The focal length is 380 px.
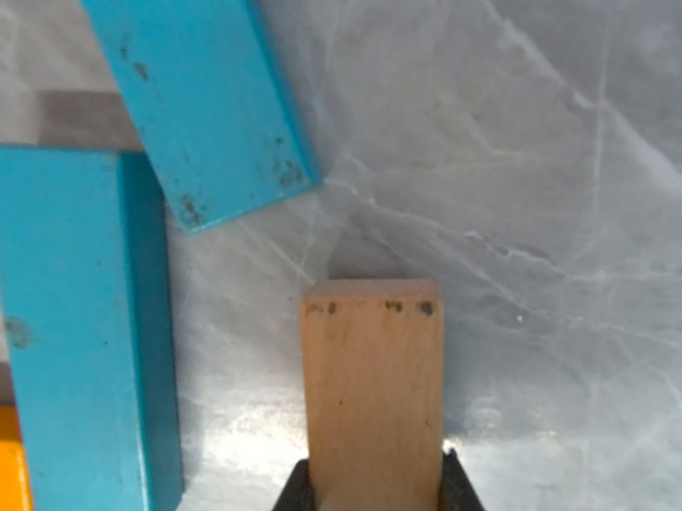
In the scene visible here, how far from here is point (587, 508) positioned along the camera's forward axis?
0.101 metres

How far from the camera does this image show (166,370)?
103 millimetres

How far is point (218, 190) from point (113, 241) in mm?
26

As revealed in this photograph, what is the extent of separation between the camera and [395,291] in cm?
8.0

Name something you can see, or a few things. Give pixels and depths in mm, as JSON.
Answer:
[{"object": "plain tan plank", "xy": [372, 378], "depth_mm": 78}]

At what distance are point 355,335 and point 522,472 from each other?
6.8cm

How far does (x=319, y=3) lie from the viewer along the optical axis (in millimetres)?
87

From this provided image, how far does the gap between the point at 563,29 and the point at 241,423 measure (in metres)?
0.122

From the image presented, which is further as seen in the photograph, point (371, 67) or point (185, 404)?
point (185, 404)

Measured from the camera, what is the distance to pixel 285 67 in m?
0.090

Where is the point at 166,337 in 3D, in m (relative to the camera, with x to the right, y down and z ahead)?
(-0.044, 0.020, 0.103)

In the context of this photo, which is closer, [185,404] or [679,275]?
[679,275]

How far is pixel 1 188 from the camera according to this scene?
0.087m

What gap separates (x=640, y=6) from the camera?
3.05 inches

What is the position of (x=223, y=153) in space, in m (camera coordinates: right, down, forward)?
(-0.023, -0.019, 0.080)

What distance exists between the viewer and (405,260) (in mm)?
94
